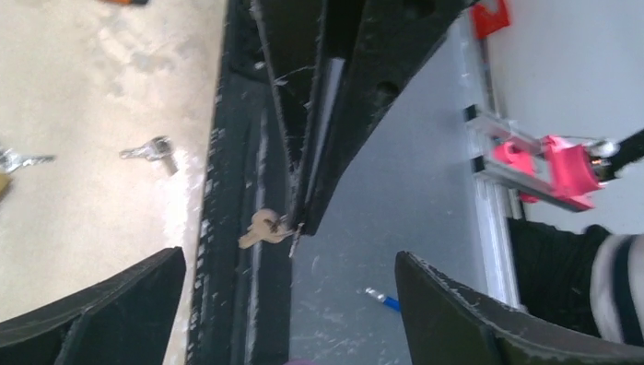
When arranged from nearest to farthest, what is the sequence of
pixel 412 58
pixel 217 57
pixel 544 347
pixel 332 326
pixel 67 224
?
pixel 544 347, pixel 412 58, pixel 67 224, pixel 332 326, pixel 217 57

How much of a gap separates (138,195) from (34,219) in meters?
0.088

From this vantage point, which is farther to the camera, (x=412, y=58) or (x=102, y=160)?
(x=102, y=160)

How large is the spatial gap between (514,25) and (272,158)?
2.147 meters

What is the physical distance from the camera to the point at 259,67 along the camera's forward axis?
1.683ft

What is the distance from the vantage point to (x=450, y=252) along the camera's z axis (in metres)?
0.642

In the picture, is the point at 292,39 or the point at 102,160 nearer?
the point at 292,39

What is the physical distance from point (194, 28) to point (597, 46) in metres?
1.872

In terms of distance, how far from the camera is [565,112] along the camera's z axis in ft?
5.769

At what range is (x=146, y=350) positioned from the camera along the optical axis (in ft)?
0.368

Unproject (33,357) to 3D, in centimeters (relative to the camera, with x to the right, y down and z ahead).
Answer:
(-5.0, 3.0, 6.5)

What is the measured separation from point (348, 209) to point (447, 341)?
440 millimetres

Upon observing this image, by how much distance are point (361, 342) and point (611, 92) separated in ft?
5.554

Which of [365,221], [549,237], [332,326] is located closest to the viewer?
[332,326]

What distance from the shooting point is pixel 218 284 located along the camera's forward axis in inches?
15.74

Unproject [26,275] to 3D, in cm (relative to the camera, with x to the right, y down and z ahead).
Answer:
(-24.1, 7.5, 30.9)

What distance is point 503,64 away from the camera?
2.128 metres

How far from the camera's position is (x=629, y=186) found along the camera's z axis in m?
1.274

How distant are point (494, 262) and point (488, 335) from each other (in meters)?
0.687

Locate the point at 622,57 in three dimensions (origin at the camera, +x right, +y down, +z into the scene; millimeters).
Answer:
(1209, -502, 1632)

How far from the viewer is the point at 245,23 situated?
521 mm

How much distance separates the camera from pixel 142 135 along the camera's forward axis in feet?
1.325

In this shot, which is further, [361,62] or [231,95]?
[231,95]
